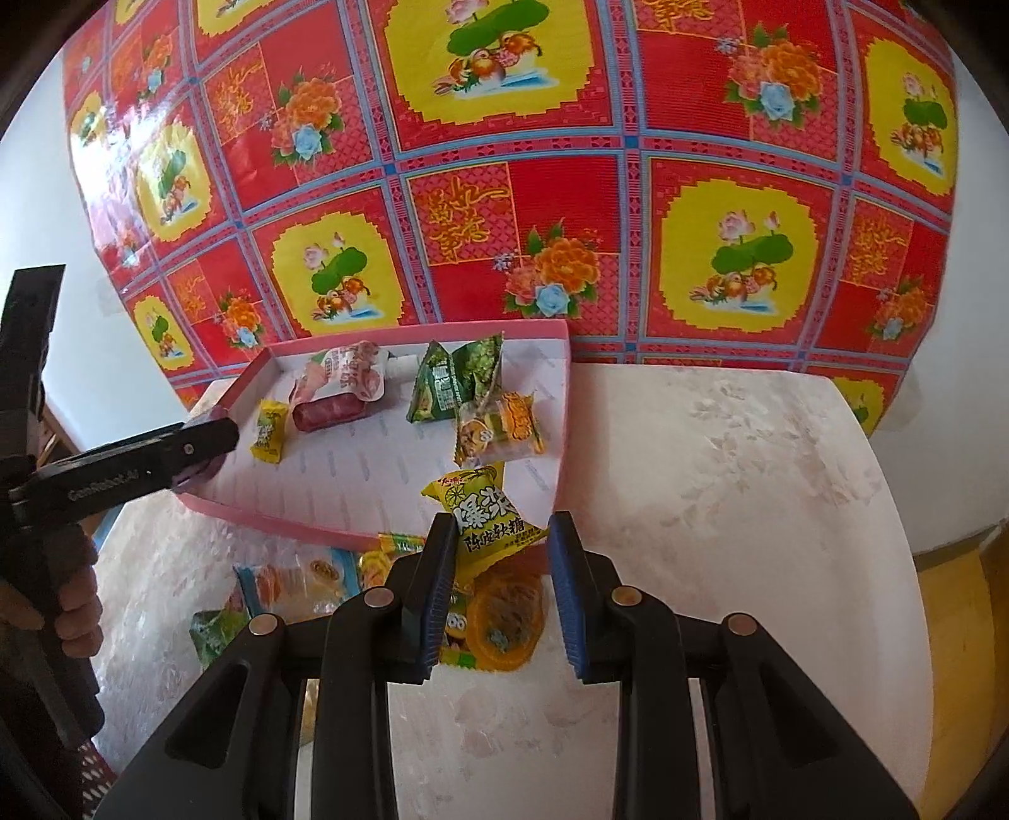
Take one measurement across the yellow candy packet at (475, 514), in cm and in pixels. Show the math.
True size ≈ 3.4 cm
Edge pixels: (450, 472), (503, 560)
Size in the image = √((503 − 450)² + (560 − 472)²) = 103 px
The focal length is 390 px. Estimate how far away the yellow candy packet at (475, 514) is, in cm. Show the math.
Distance from the camera = focal length × true size / size in the image = 390 × 3.4 / 103 = 12.9 cm
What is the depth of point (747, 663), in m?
0.050
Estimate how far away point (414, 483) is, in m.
0.219
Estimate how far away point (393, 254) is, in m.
0.249
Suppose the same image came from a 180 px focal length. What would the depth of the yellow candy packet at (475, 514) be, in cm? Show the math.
Distance from the camera = focal length × true size / size in the image = 180 × 3.4 / 103 = 5.9 cm
